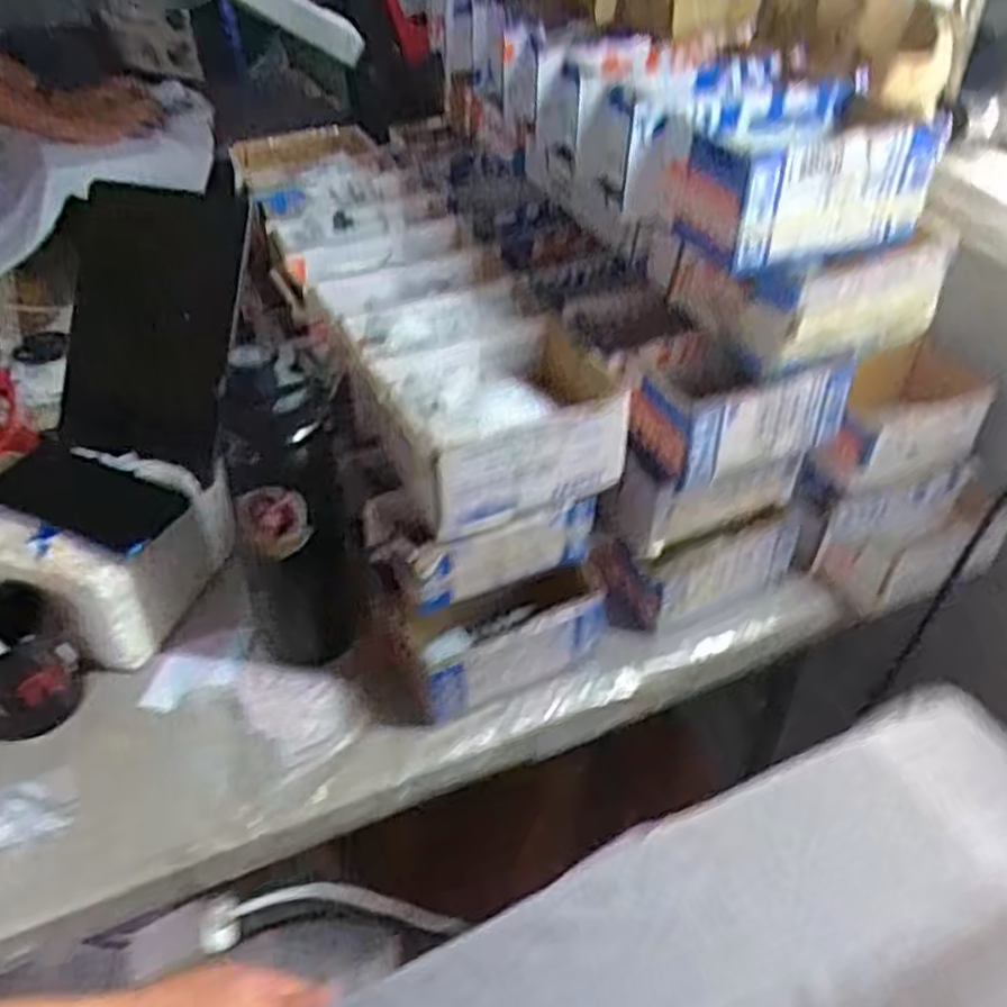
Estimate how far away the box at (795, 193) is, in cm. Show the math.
Edge pixels: (675, 199), (932, 179)
Real span ~ 17.8 cm
Span in pixels = sqrt((932 - 675)**2 + (199 - 179)**2) = 258 px
Focal length ~ 880 px
Depth = focal length * real span / span in pixels = 880 * 17.8 / 258 = 60.7 cm
